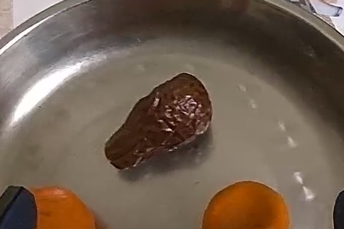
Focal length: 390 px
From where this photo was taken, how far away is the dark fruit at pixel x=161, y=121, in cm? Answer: 16.7
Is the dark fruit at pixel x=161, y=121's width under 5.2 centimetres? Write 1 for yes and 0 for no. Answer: 1
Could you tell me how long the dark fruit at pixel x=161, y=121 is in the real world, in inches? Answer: 2.2
